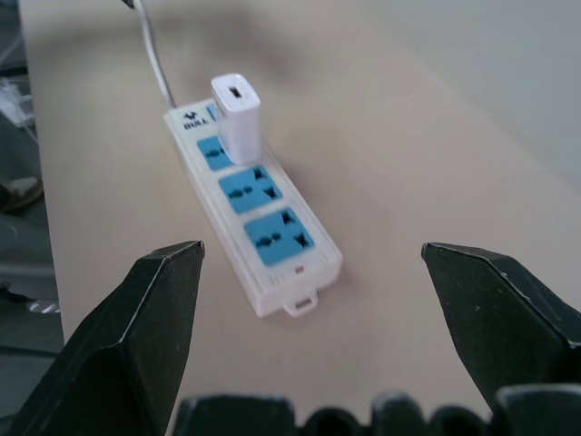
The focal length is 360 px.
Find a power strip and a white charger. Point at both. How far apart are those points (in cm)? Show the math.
Power strip: at (281, 252), depth ≈ 21.2 cm
White charger: at (237, 99), depth ≈ 22.1 cm
Offset across the image ≈ 9.7 cm
Depth offset = 22.1 − 21.2 = 0.9 cm
Straight-line distance = √(offset across the image² + depth offset²) = √(9.7² + 0.9²) = 9.7 cm
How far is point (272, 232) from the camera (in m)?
0.219
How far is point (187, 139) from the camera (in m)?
0.260
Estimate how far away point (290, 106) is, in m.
0.346
